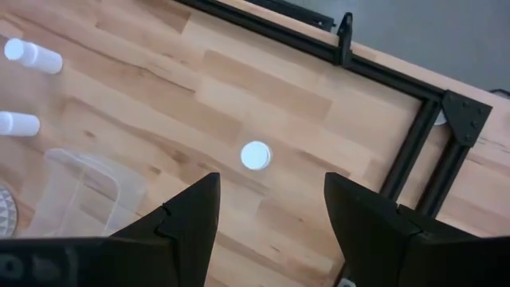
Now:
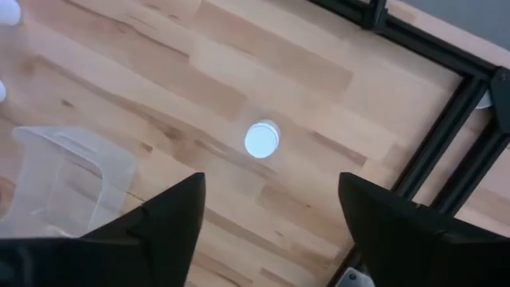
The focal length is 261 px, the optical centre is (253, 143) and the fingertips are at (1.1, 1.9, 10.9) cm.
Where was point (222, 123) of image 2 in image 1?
[222, 147]
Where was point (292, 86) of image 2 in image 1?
[282, 113]
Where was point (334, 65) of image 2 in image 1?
[315, 95]
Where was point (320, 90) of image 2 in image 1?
[305, 116]
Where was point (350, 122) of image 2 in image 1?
[332, 141]
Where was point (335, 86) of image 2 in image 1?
[318, 112]
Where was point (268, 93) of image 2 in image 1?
[261, 120]
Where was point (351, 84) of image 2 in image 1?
[330, 110]
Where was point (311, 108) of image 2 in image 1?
[299, 131]
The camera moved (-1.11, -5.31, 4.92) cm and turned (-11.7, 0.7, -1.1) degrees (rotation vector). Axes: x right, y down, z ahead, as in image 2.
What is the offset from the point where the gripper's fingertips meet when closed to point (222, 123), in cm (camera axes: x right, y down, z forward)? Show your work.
Match in image 1: (222, 147)
Lens distortion: small
Without the rotation = (222, 147) rotated by (11.7, -0.7, 1.1) degrees = (219, 92)
Parallax in y = 92 - 123 = -31 px
Pixels from centre = 92 - 143 = -51 px
Depth = (focal length * move down - pixels from centre * move ahead) / parallax = (261 * (-5.31) - (-51) * 4.92) / (-31) = (-1385.91 - (-250.92)) / (-31) = -1134.99 / (-31) = 36.6 cm
Right of the camera = (x - centre x) * depth / focal length = (222 - 253) * 36.6 / 261 = -4.3 cm
Down from the camera = (y - centre y) * depth / focal length = (123 - 143) * 36.6 / 261 = -2.8 cm
From the fingertips = (right, down, depth) - fingertips = (-4.3, -2.8, 36.6) - (1.1, 1.9, 10.9) = (-5.4, -4.7, 25.7) cm
Would closing now pinch that exact spot? no
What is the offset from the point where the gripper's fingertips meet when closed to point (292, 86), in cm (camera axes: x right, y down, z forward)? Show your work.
Match in image 1: (282, 113)
Lens distortion: small
Without the rotation = (282, 113) rotated by (11.7, -0.7, 1.1) degrees = (281, 58)
Parallax in y = 58 - 86 = -28 px
Pixels from centre = 58 - 143 = -85 px
Depth = (focal length * move down - pixels from centre * move ahead) / parallax = (261 * (-5.31) - (-85) * 4.92) / (-28) = (-1385.91 - (-418.2)) / (-28) = -967.71 / (-28) = 34.6 cm
Right of the camera = (x - centre x) * depth / focal length = (292 - 253) * 34.6 / 261 = 5.2 cm
Down from the camera = (y - centre y) * depth / focal length = (86 - 143) * 34.6 / 261 = -7.6 cm
From the fingertips = (right, down, depth) - fingertips = (5.2, -7.6, 34.6) - (1.1, 1.9, 10.9) = (4.1, -9.5, 23.7) cm
Would closing now pinch that exact spot? no
